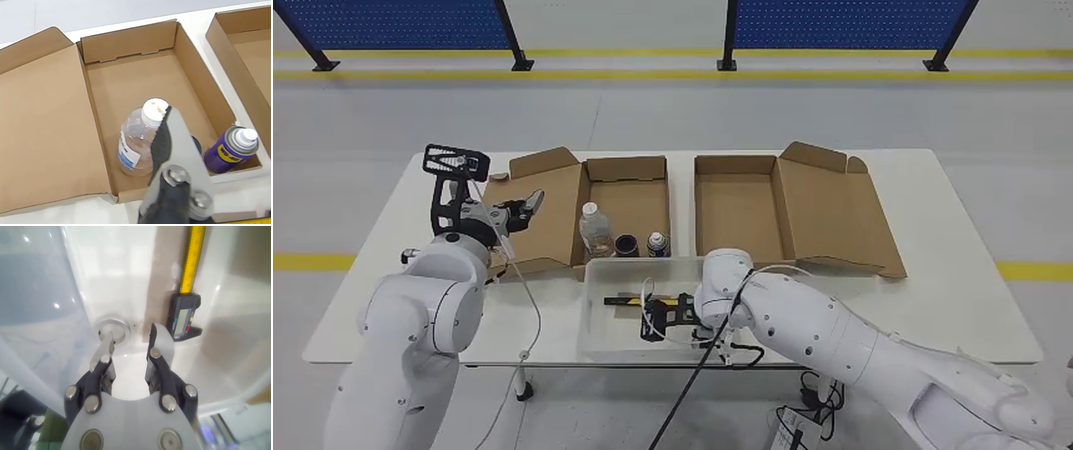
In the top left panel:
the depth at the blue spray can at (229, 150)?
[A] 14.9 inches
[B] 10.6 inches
[A] 14.9 inches
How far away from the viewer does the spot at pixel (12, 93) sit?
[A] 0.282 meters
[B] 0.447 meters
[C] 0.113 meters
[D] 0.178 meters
[B] 0.447 meters
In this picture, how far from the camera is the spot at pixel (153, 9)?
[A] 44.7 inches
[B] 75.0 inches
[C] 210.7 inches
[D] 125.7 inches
[B] 75.0 inches
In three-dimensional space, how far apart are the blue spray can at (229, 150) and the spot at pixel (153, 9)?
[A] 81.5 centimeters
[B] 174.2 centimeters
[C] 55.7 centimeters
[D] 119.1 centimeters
[B] 174.2 centimeters
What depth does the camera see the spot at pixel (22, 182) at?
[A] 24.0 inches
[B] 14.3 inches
[B] 14.3 inches
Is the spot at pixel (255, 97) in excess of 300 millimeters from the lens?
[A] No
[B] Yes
[B] Yes
